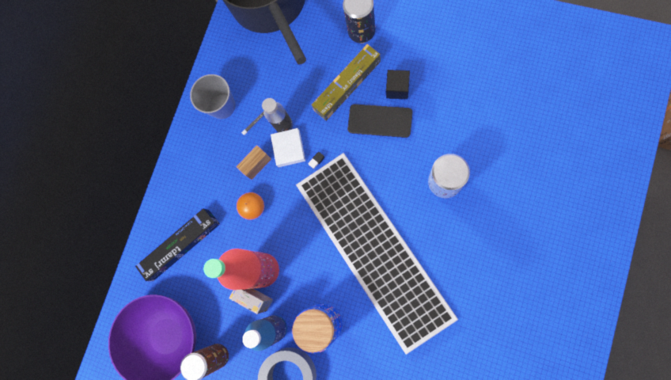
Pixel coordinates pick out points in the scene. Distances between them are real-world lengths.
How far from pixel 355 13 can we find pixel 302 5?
205mm

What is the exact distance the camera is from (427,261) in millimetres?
1028

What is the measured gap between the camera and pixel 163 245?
41.95 inches

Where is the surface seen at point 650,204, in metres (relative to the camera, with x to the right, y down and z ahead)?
(1.052, 0.049, 1.591)

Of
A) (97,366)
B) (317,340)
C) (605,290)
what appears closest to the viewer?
(317,340)

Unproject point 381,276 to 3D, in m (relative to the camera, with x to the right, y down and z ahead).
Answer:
(0.099, 0.185, 1.020)

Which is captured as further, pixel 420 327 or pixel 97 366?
pixel 97 366

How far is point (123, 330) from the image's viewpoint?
104.0 centimetres

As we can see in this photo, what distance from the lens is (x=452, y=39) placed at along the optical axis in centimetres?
110.8

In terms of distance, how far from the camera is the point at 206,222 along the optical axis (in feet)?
3.487

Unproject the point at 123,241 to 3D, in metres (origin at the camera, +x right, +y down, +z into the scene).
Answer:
(-0.689, 0.165, 1.546)

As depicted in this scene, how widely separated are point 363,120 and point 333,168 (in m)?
0.131

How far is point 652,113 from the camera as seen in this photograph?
1.026 m

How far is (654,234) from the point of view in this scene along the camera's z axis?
5.162 feet

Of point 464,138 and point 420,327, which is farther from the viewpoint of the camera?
point 464,138

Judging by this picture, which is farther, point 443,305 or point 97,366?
point 97,366

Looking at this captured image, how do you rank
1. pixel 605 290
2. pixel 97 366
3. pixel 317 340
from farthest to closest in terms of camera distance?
pixel 97 366
pixel 605 290
pixel 317 340

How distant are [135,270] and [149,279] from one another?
0.203 feet

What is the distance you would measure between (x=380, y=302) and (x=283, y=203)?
31.0cm

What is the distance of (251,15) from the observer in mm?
1085

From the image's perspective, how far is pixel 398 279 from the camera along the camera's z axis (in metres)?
1.012

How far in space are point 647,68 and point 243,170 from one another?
916 millimetres

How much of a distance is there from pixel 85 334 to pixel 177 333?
2.057 ft
